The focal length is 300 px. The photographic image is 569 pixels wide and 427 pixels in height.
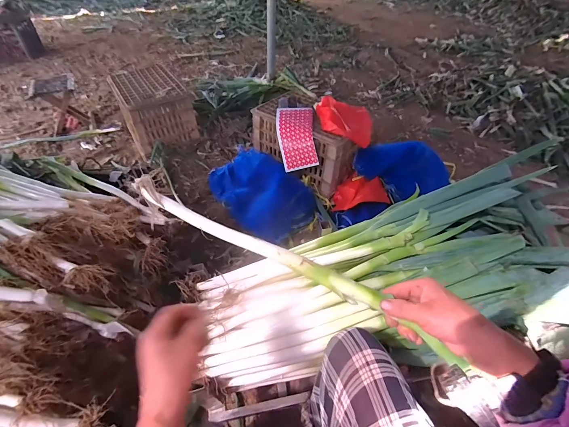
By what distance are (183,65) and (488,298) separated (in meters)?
2.78

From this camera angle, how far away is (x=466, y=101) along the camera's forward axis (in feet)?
6.76

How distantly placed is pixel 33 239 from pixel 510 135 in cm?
231.5

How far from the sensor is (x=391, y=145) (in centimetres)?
127.6

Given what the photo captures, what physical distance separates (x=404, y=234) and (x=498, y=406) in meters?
0.33

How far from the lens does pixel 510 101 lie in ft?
6.20

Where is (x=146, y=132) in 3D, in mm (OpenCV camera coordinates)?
(-714, -417, 1535)

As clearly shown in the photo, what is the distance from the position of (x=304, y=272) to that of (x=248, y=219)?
87.3 cm

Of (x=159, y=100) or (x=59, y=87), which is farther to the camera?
(x=59, y=87)

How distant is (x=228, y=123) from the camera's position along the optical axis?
1831 millimetres

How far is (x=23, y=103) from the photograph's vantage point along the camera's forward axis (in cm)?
201.4

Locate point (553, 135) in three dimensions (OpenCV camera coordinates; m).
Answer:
(1.557, -0.450, 1.715)

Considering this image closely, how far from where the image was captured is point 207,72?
8.175 ft

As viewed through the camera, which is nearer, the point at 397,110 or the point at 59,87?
the point at 59,87

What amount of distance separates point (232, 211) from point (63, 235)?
2.152 ft

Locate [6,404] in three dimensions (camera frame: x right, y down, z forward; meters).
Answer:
(-0.460, 0.316, 0.490)

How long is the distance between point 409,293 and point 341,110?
42.89 inches

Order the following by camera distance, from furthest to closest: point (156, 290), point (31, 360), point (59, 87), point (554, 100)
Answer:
point (554, 100)
point (59, 87)
point (156, 290)
point (31, 360)

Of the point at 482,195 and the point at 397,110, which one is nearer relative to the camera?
the point at 482,195

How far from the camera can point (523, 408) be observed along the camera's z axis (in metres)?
0.29

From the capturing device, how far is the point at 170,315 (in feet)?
1.20

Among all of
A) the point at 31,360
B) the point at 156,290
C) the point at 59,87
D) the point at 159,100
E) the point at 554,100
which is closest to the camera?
the point at 31,360

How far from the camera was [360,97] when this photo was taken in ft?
7.40
